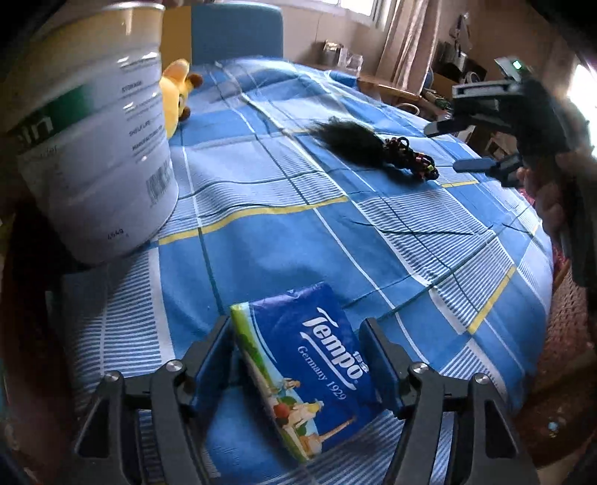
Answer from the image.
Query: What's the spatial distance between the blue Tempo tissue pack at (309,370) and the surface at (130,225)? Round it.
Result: 14 centimetres
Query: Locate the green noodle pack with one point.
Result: Not visible
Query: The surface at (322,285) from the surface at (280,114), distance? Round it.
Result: 33 centimetres
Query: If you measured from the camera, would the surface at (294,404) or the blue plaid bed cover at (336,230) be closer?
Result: The surface at (294,404)
